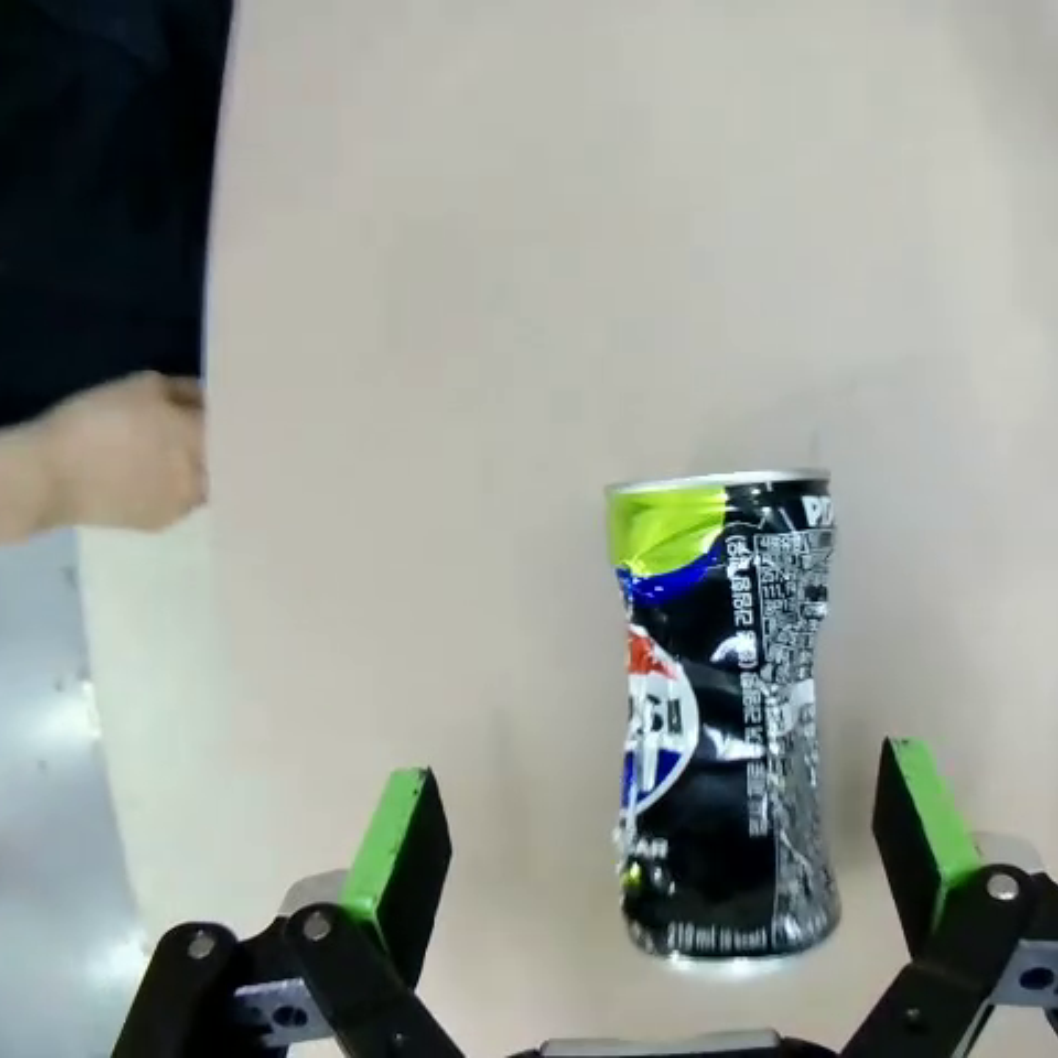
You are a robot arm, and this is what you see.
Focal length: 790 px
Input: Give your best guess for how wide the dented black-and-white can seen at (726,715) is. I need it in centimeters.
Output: The dented black-and-white can seen at (726,715): about 3.9cm.
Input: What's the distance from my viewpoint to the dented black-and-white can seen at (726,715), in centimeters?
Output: Looks like 14.9cm.
